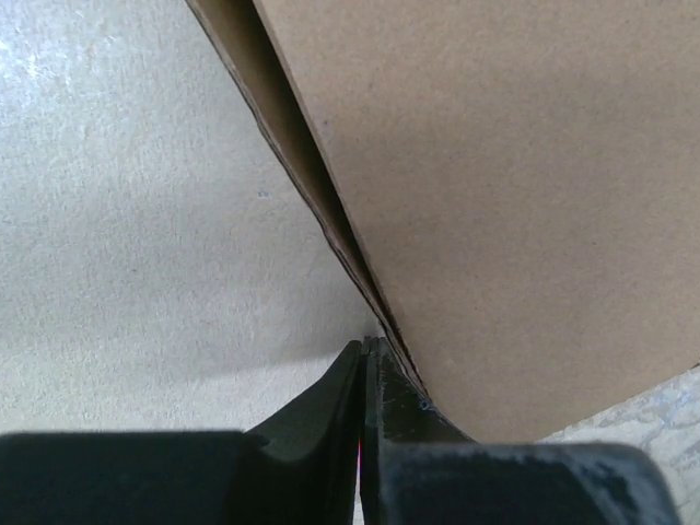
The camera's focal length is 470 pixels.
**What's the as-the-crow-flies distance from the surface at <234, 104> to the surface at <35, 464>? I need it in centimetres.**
10.5 centimetres.

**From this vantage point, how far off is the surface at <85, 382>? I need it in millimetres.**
149 millimetres.

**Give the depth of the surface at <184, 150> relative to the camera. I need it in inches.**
5.0 inches.

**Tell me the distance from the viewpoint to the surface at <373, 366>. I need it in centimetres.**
11.5 centimetres.

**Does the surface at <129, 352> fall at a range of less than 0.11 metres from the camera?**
No.

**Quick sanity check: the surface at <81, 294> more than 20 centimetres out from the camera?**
No.

